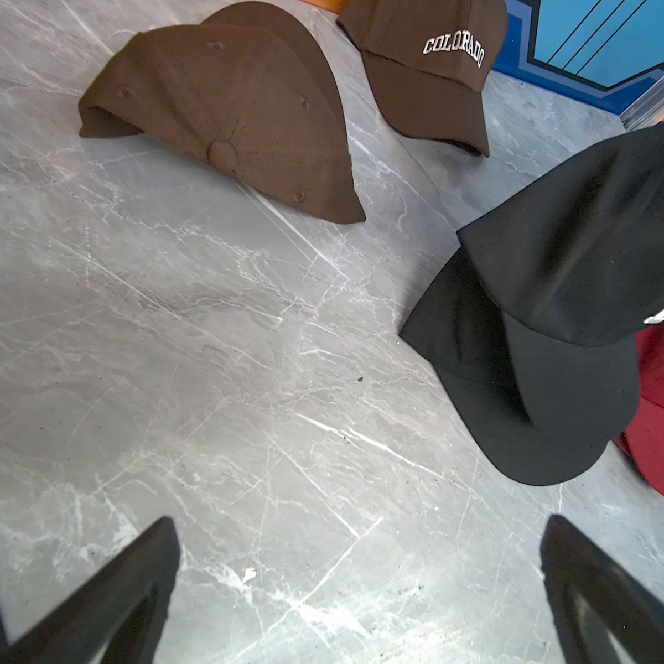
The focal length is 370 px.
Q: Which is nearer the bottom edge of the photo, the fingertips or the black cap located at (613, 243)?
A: The fingertips
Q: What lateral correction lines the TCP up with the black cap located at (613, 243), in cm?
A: 15cm right
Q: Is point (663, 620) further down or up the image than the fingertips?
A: Down
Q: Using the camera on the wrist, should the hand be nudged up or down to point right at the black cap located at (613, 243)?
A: Up
